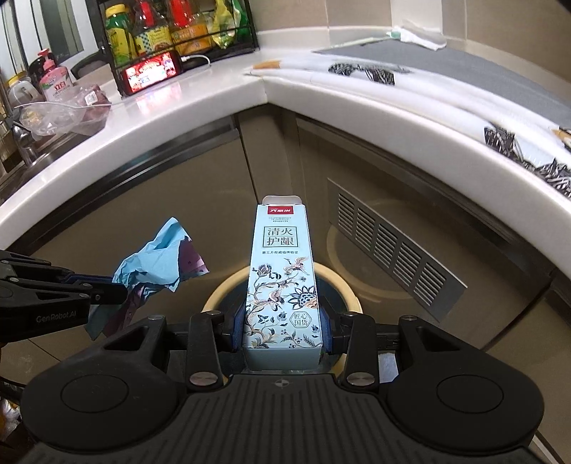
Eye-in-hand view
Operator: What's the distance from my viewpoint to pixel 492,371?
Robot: Estimated at 4.8 centimetres.
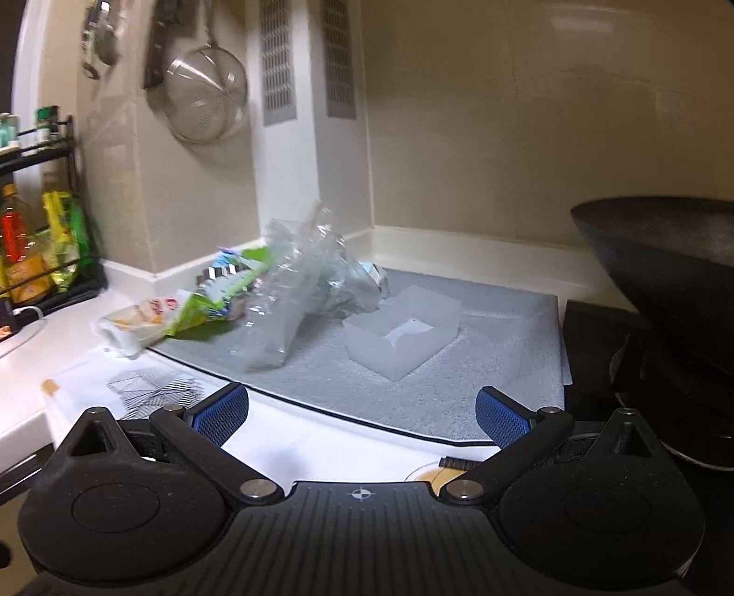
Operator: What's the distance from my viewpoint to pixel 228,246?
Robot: Estimated at 57.8 centimetres.
